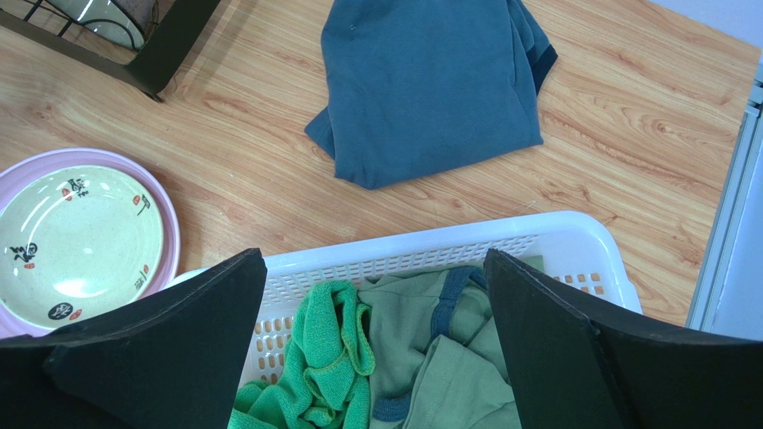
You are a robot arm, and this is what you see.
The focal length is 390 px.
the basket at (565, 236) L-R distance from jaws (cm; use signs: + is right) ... 15
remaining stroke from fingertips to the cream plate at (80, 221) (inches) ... 6
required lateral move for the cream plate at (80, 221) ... left
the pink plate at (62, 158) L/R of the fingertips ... left
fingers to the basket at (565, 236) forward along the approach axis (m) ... 0.10
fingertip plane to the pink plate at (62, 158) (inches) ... 7
